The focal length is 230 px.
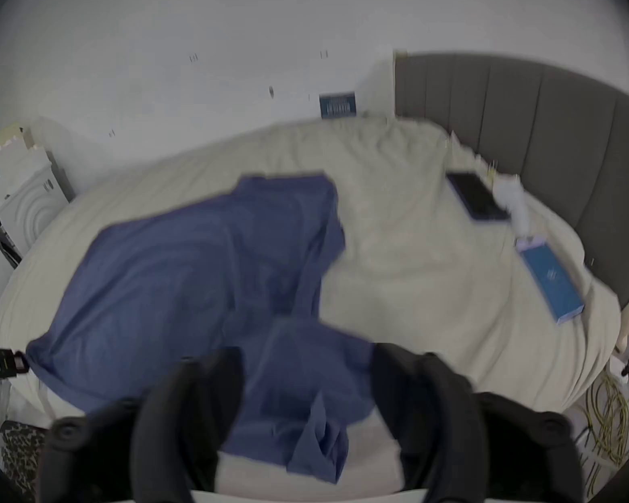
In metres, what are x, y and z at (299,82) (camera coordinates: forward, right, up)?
(0.898, -0.069, 0.808)

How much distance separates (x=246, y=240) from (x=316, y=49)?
3.353 feet

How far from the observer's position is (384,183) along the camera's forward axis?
43.5cm

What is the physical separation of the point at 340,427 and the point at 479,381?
147 mm

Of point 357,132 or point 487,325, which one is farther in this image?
point 357,132

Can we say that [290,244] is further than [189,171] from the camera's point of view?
No

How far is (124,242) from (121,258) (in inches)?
2.51

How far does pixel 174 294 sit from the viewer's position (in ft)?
0.988

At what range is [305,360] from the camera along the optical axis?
8.38 inches

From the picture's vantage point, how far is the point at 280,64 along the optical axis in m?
0.829

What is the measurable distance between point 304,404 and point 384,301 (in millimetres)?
147

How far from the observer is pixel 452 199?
0.378 metres

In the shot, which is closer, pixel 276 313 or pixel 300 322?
pixel 300 322

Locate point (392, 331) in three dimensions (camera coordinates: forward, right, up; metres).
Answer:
(0.234, 0.086, -0.088)

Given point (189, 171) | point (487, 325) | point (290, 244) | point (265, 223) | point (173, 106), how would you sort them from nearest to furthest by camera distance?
1. point (487, 325)
2. point (290, 244)
3. point (265, 223)
4. point (189, 171)
5. point (173, 106)

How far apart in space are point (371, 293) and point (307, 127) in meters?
0.803

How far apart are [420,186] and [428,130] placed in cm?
33.5

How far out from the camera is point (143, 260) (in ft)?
1.180

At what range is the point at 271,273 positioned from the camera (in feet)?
1.025

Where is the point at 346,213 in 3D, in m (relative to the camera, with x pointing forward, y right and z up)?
(0.386, 0.054, 0.065)

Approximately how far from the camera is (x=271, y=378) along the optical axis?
7.95 inches

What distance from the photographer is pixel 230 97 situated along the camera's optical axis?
90.6cm

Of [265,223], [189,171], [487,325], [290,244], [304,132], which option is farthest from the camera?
[304,132]
